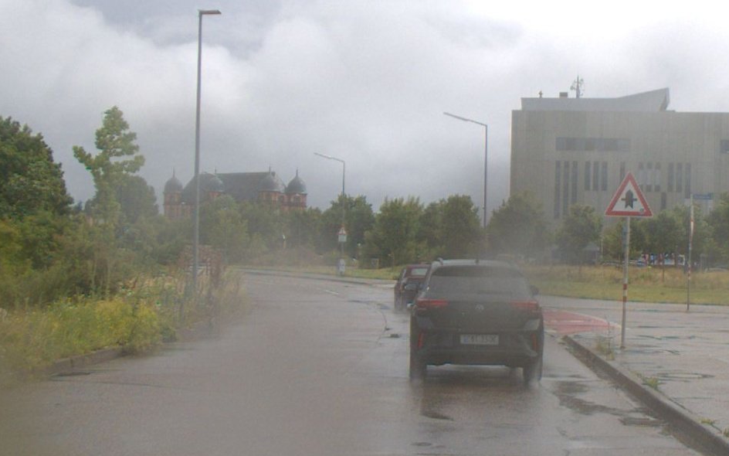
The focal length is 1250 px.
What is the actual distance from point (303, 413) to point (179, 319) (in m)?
14.3

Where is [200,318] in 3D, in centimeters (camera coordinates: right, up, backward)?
(-369, -194, -2885)

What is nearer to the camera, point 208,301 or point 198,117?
point 208,301

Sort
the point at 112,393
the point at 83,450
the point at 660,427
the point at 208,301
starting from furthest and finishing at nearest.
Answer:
1. the point at 208,301
2. the point at 112,393
3. the point at 660,427
4. the point at 83,450

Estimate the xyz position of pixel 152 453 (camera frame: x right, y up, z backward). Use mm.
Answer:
(-1684, -1715, -10198)

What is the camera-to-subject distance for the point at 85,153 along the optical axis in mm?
37591

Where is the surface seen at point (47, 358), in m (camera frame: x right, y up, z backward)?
(-4.27, -1.68, -17.49)

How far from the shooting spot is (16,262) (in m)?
31.5

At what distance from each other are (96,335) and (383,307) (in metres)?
6.49

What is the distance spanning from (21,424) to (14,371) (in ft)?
13.9

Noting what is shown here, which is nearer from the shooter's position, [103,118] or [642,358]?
[642,358]

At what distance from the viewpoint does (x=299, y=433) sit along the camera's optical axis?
36.3ft

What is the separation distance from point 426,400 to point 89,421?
4595mm

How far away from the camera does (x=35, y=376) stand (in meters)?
16.6

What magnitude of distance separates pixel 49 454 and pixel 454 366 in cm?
653

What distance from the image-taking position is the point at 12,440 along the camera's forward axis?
11.1 meters

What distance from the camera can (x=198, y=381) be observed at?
52.5 ft

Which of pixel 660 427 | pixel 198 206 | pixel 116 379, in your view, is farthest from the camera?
pixel 198 206

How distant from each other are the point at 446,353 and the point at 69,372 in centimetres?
575

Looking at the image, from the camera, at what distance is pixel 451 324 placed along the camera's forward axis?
15473 mm

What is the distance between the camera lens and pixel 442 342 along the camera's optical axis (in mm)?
15475

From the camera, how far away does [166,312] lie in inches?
996

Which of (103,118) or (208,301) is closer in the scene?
(208,301)
